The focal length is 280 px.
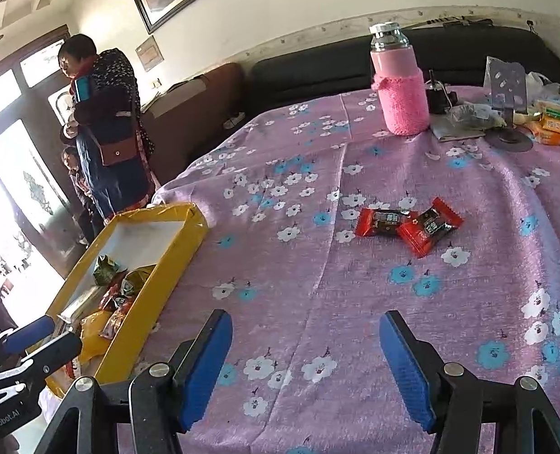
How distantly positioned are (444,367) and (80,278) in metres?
0.504

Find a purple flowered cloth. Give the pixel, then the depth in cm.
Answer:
[388, 293], 21.1 cm

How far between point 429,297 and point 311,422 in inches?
5.13

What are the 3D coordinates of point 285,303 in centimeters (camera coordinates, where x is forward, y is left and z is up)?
(24.3, -0.5, -6.9)

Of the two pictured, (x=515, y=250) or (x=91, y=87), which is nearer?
(x=515, y=250)

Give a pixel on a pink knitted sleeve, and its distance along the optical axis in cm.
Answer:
[401,89], 34.4 cm

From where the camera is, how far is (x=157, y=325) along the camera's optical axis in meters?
0.280

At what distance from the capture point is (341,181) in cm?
34.7

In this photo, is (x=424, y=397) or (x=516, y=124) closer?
(x=424, y=397)

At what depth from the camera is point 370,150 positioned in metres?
0.384

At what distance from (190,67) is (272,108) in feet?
3.214

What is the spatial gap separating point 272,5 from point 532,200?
1856mm

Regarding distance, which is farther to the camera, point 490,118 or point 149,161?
point 149,161

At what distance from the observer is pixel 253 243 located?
12.82 inches

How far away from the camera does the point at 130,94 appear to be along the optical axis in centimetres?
100.0

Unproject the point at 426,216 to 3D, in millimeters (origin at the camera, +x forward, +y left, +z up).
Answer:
(232, -134, 11)

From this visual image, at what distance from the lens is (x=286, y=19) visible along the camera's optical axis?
1.416m

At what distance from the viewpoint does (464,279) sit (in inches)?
7.37

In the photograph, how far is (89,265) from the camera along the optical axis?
402mm
